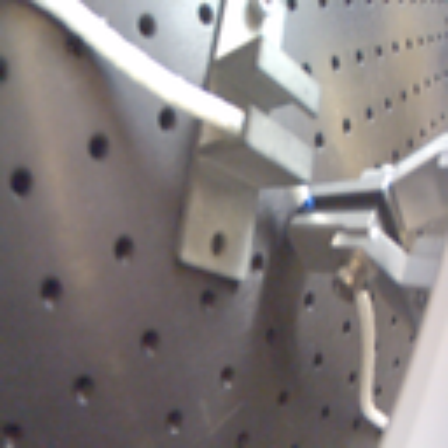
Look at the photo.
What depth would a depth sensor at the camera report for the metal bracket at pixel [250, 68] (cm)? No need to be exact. about 11 cm
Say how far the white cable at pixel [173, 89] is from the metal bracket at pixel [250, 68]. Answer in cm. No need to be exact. about 2 cm
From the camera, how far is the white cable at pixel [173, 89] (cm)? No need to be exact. about 11 cm
